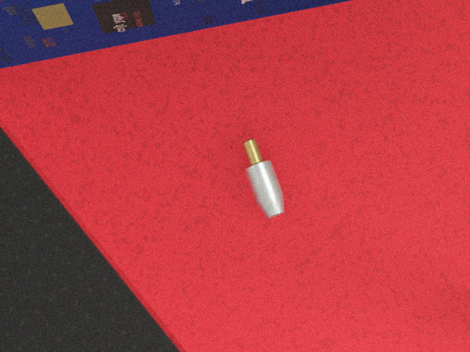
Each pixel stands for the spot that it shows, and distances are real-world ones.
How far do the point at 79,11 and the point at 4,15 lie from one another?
28 millimetres

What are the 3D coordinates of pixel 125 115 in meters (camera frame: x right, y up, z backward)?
(-0.044, 0.025, -0.438)

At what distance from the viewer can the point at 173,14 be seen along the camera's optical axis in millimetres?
416

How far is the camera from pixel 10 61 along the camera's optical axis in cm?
43.4

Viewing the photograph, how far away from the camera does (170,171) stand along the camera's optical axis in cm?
43.4

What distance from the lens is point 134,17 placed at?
1.347ft

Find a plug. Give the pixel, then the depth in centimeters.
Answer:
[263, 181], 42.2 centimeters

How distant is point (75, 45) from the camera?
0.43m

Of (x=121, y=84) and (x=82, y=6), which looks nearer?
(x=82, y=6)

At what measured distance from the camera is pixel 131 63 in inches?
17.37

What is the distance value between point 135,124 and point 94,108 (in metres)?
0.02

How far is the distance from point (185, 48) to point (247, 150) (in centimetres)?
5.1

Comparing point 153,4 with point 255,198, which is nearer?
point 153,4

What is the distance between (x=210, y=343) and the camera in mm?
423

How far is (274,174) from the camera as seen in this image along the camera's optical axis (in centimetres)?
42.5

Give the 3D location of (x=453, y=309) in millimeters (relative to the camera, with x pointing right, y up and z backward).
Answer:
(86, -53, -425)

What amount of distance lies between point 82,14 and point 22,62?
2.14 inches

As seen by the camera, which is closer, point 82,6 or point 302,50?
point 82,6
